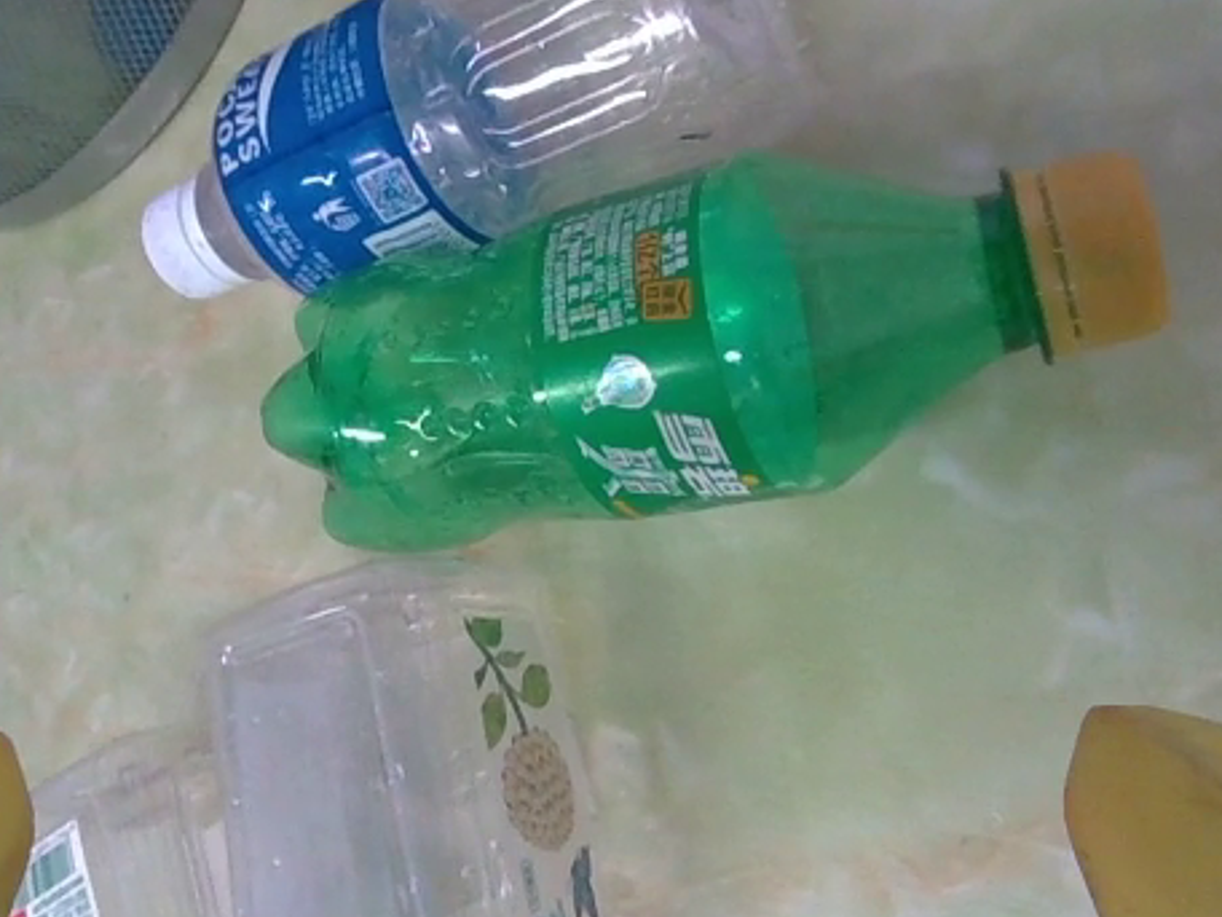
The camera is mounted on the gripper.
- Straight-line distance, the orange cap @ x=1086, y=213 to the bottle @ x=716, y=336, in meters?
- 0.057 meters.
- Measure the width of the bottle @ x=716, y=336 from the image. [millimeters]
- 55 millimeters.
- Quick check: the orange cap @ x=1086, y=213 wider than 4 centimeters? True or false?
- False.
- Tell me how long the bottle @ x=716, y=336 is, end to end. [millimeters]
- 157 millimeters.
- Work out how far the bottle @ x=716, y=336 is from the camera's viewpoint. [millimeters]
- 162 millimeters.
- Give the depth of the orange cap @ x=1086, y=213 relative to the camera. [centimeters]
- 15.3 centimeters.
